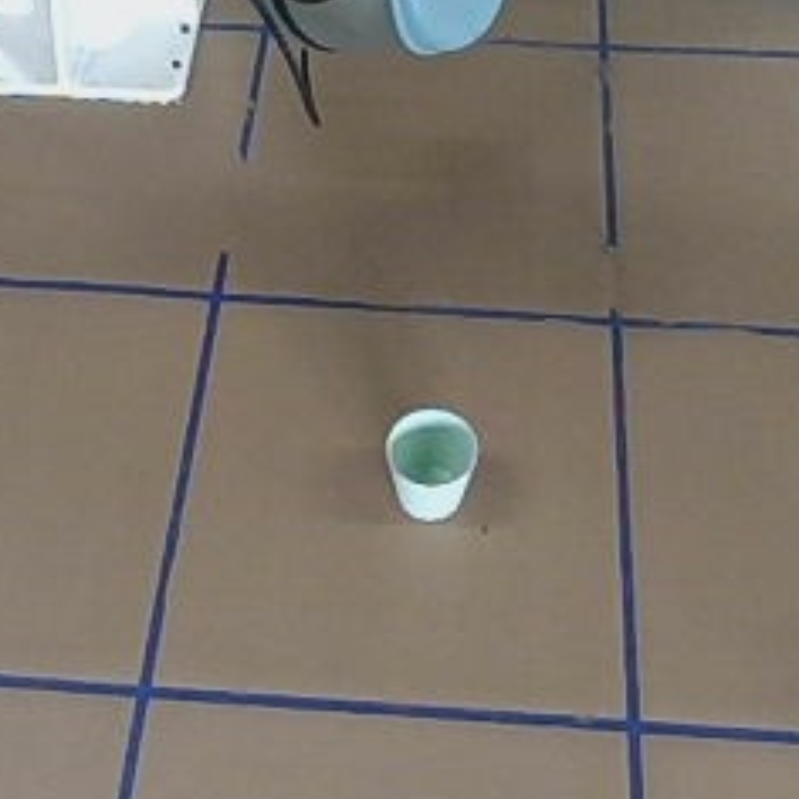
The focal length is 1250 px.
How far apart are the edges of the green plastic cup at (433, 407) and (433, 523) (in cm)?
10.2
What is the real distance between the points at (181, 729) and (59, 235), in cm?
54.2
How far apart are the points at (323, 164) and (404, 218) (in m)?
0.116
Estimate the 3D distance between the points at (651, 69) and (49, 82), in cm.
68.8
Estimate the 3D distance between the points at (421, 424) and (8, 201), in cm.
53.2
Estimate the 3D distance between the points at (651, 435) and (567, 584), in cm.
17.5
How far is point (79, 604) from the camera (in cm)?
106.3
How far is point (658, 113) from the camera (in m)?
1.399
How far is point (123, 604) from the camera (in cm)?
106.5
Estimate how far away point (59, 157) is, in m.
1.360
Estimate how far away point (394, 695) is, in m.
1.020
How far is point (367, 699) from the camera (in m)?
1.017
